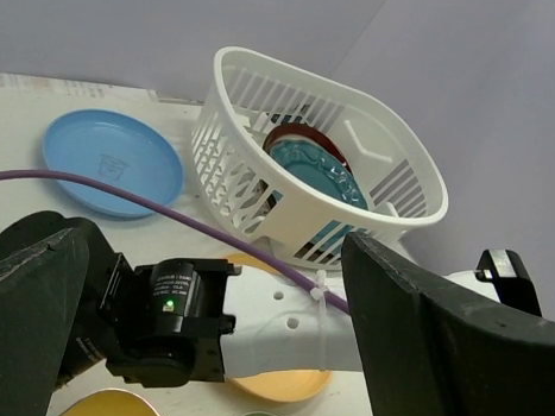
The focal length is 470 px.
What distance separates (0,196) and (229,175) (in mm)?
302

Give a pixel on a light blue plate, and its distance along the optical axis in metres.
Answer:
[112,145], 0.661 metres

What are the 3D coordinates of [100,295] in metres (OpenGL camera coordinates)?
(-0.112, -0.056, -0.288)

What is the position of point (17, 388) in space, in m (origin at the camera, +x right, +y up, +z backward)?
(-0.058, -0.040, -0.100)

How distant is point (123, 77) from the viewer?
0.79 m

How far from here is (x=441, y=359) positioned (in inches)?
3.34

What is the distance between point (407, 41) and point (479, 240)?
0.41 metres

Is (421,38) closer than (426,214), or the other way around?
(426,214)

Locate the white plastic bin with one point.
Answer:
(333, 196)

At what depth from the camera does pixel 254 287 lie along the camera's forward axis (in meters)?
0.32

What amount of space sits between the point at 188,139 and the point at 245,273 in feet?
1.62

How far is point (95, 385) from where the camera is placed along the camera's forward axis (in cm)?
44.2

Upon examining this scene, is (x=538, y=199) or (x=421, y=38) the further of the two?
(x=421, y=38)

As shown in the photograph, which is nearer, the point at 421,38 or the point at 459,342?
the point at 459,342

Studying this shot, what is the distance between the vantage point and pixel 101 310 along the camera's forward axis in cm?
28.6

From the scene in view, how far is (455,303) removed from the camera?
0.09m

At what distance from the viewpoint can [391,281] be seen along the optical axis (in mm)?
107

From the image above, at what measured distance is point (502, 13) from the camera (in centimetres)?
81.3

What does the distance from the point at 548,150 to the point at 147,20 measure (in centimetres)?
67.6
